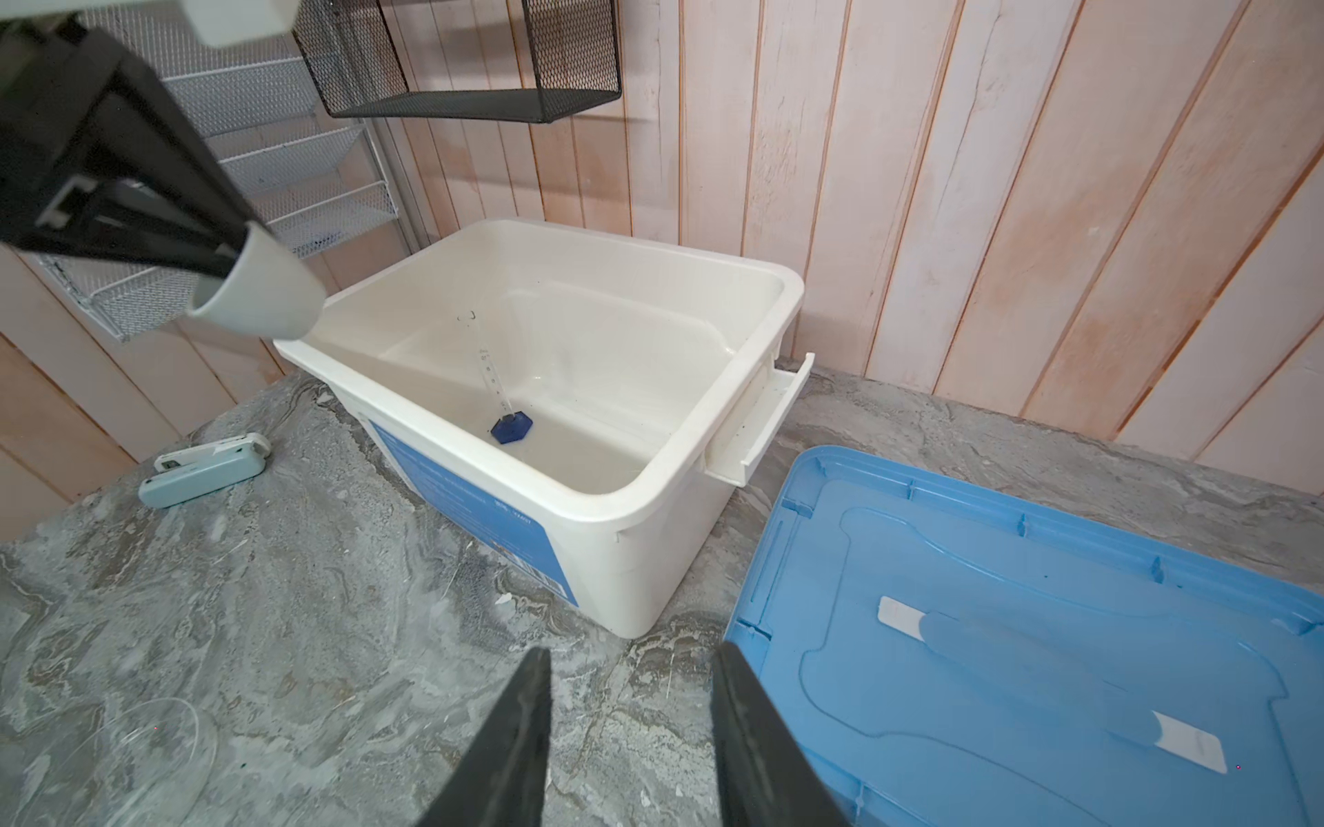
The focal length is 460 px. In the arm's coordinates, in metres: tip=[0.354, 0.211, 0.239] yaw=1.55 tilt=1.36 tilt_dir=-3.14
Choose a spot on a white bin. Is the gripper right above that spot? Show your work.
White bin: at (429, 422)
Going straight down, the gripper lands: below the picture
Error right in the picture ≈ -0.109 m
Error up in the picture ≈ 0.144 m
Picture right, in the arm's axes = (cos(yaw), sin(yaw)) = (cos(1.55), sin(1.55)) = (0.021, 1.000)
Picture up, in the arm's axes = (-sin(yaw), cos(yaw)) = (-1.000, 0.021)
Move = error right · picture right + error up · picture up = -0.109 · (0.021, 1.000) + 0.144 · (-1.000, 0.021) = (-0.146, -0.106) m
Target = tip + move = (0.354, 0.211) + (-0.146, -0.106) = (0.208, 0.105) m
Distance to move = √((-0.146)² + (-0.106)²) = 0.180 m
Lined up (within 0.02 m)? 0.180 ≥ 0.02, so no
